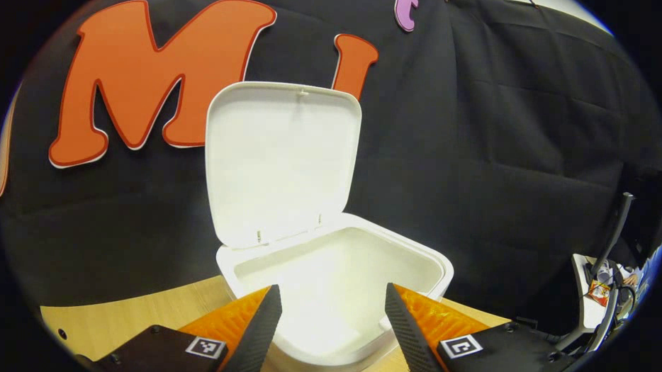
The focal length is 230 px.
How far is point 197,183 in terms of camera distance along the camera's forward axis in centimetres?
33.8

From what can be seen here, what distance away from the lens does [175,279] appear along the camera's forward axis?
0.363 metres

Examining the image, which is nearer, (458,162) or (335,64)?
(335,64)

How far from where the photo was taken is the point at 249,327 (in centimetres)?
8.4

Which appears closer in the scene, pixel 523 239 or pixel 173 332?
pixel 173 332

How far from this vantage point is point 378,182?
74.1 cm

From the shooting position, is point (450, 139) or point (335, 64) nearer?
point (335, 64)

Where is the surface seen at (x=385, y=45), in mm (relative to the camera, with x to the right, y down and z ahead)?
(158, -467, 531)

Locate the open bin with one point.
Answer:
(334, 286)

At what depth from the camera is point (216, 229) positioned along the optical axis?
0.710 feet

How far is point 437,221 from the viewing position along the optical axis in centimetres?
81.0

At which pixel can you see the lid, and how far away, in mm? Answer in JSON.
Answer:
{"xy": [281, 159], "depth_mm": 244}

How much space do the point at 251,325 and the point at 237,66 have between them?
15.36 inches

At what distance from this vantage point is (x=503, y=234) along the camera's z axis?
0.660 metres

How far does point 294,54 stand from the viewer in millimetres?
370

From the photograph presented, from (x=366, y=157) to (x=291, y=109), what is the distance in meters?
0.464

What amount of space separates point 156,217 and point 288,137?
0.930 ft

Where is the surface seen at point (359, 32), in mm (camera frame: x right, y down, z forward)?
(71, -445, 449)

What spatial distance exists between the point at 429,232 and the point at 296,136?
0.772 meters
